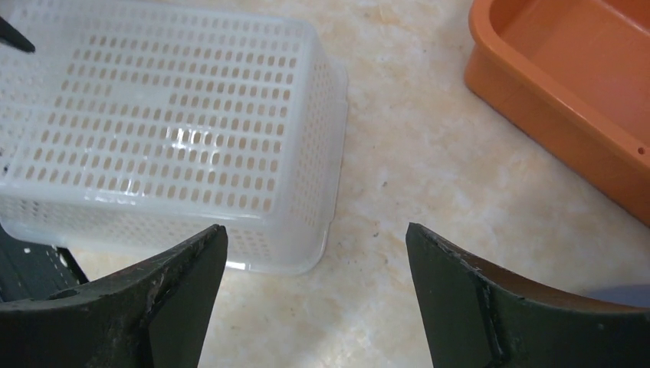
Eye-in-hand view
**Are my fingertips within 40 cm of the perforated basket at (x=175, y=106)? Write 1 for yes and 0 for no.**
1

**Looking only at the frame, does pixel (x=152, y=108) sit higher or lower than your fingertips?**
higher

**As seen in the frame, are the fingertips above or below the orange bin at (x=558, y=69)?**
below

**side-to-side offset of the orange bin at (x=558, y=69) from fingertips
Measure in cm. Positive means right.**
28.9

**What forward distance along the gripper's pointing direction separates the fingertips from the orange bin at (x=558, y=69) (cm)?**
28.5

